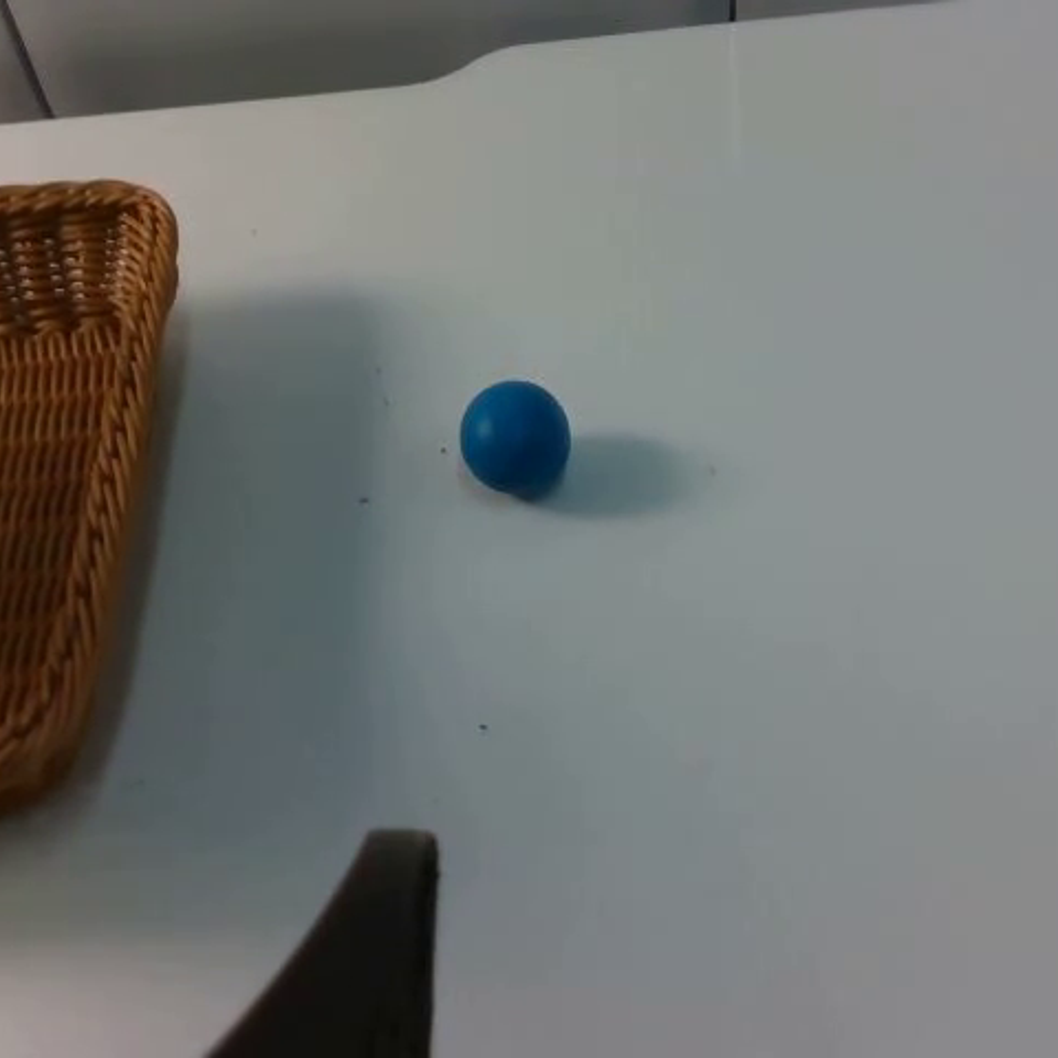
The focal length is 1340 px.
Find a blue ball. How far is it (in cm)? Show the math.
Position in the image: (514, 419)
Edge pixels: (515, 382), (515, 494)
Span in pixels = 494 − 382 = 112 px
Actual span ≈ 4.2 cm
Distance from the camera = focal length × actual span ÷ span in pixels = 1340 × 4.2 ÷ 112 = 50.2 cm
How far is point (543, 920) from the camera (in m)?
0.411
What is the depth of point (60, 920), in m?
0.436
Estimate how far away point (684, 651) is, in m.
0.469
